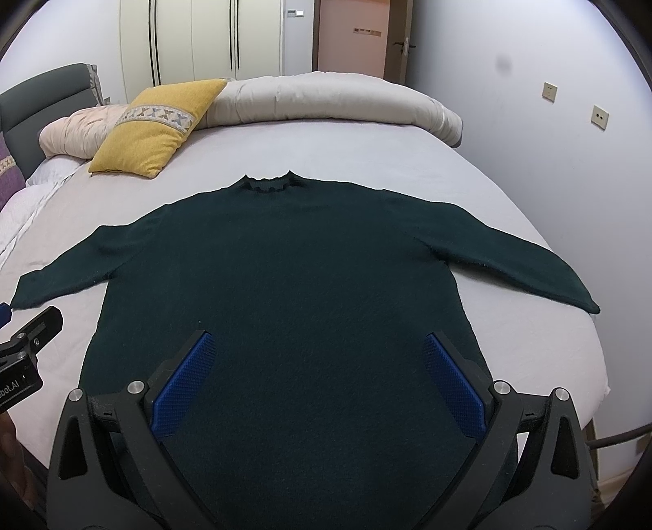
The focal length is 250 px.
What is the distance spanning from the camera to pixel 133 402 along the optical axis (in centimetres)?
5.7

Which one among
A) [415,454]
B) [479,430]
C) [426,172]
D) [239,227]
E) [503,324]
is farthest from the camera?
[426,172]

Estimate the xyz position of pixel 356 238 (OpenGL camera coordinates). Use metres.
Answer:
(0.053, 0.037, -0.362)

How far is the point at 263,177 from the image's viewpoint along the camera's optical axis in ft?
1.654

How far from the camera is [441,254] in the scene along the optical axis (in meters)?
0.337

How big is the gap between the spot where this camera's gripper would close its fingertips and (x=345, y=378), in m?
0.109

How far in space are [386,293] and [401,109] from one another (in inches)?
31.63

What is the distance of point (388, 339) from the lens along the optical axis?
24.2 centimetres

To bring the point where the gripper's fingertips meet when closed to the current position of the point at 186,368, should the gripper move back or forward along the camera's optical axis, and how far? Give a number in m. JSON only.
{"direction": "back", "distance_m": 0.045}

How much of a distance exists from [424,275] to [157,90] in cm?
98.0

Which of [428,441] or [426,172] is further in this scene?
[426,172]

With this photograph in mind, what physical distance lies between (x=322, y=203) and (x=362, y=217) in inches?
2.84

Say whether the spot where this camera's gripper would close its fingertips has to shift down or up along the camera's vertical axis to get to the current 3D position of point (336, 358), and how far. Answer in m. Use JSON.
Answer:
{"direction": "down", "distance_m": 0.053}

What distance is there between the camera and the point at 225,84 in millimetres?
661

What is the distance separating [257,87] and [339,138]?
0.371 metres

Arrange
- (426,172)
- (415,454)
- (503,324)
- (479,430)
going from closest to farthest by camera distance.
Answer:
(479,430) < (415,454) < (503,324) < (426,172)

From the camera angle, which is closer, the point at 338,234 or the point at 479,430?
the point at 479,430

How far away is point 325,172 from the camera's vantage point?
1.709 feet

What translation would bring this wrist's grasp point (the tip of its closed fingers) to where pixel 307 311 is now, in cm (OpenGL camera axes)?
(-1.5, -1.4, -13.6)

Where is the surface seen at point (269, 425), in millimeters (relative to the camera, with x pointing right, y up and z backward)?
(-42, -135, -177)

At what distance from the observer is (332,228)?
37.5cm

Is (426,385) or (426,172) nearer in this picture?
(426,385)

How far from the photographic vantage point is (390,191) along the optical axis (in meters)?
0.466

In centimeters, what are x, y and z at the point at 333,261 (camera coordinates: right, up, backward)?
(1.6, 0.3, -32.2)

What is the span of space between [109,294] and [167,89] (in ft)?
2.442

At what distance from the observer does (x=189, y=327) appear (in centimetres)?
24.0

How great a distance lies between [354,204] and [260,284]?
8.96 inches
